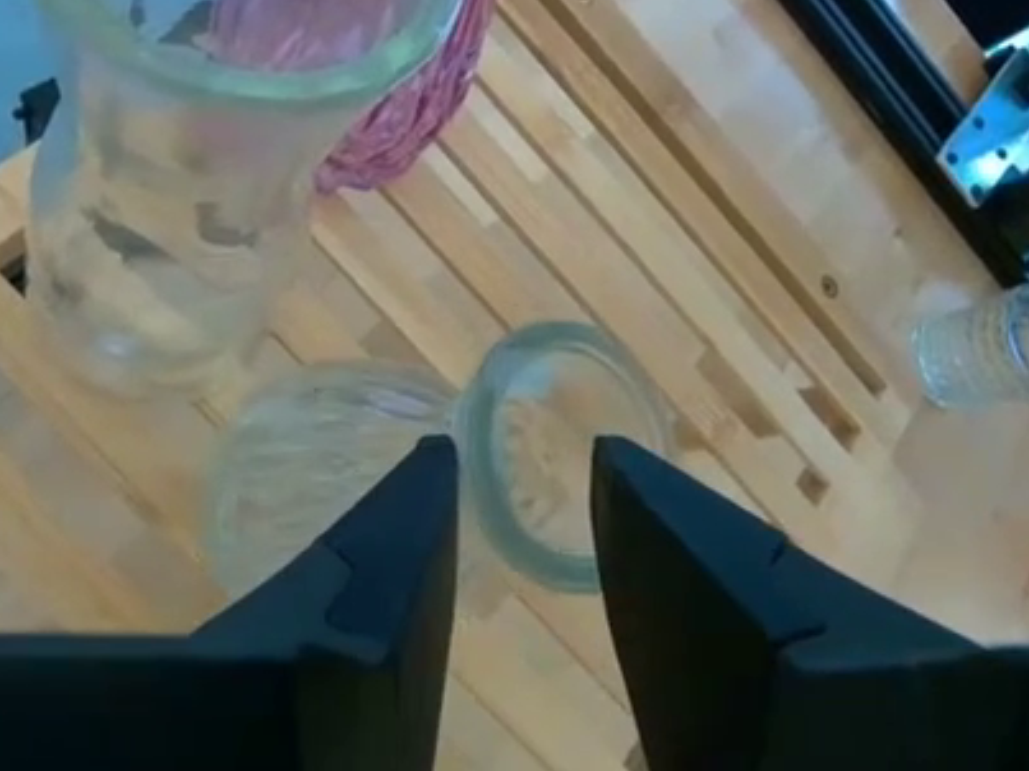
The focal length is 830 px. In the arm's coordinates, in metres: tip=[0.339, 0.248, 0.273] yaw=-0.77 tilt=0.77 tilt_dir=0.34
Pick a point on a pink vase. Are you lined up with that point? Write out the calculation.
Pink vase: pixel (427, 100)
Where the gripper would land if lowered vertically: (307, 535)
Gap right in the picture: about 0.013 m
Gap up in the picture: about 0.102 m
Picture right, in the arm's axes = (cos(yaw), sin(yaw)) = (cos(-0.77), sin(-0.77)) = (0.718, -0.696)
Picture up, in the arm's axes = (-sin(yaw), cos(yaw)) = (0.696, 0.718)
Move = gap right * picture right + gap up * picture up = 0.013 * (0.718, -0.696) + 0.102 * (0.696, 0.718) = (0.080, 0.064) m
Goal = tip + move = (0.339, 0.248) + (0.080, 0.064) = (0.419, 0.312) m
Length of the move = sqrt(0.080^2 + 0.064^2) = 0.102 m
Lined up (within 0.02 m)? 0.102 >= 0.02, so no
